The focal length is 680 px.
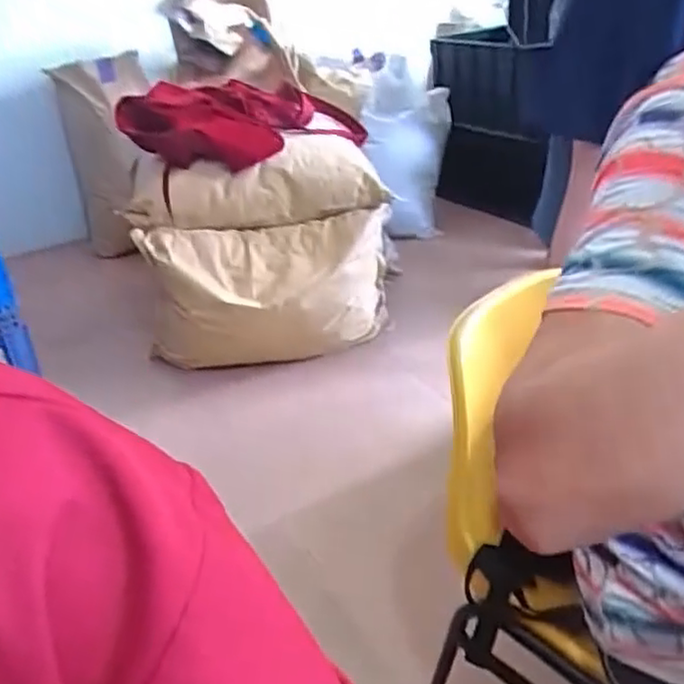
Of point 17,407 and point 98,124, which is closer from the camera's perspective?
point 17,407

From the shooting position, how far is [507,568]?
2.564ft

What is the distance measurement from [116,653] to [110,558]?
0.093ft

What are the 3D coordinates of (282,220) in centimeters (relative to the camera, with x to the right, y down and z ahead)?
(-14.7, -30.2, 170.5)

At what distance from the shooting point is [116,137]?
214.8cm

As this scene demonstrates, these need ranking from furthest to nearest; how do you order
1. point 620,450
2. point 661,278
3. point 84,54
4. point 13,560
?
point 84,54, point 661,278, point 620,450, point 13,560

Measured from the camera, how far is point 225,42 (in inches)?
86.18

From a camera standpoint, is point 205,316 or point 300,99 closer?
point 205,316

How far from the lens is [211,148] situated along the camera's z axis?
1649 mm

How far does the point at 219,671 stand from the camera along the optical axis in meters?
0.20

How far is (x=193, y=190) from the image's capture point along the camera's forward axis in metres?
1.63

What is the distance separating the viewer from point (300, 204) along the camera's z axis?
170.2 centimetres

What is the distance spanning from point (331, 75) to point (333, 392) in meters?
1.33

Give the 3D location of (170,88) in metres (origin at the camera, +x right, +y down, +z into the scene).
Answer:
(-0.418, -0.615, 1.664)

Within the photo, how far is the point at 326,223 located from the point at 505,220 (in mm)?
910

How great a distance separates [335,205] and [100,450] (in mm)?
1554

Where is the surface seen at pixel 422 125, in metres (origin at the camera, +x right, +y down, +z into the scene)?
(0.285, -0.762, 2.416)

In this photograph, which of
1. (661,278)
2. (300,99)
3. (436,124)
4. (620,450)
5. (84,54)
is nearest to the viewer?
(620,450)

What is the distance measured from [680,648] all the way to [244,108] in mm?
1447

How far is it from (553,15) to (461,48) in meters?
0.81

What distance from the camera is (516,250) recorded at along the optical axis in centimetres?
222.6

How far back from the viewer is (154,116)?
5.616 feet
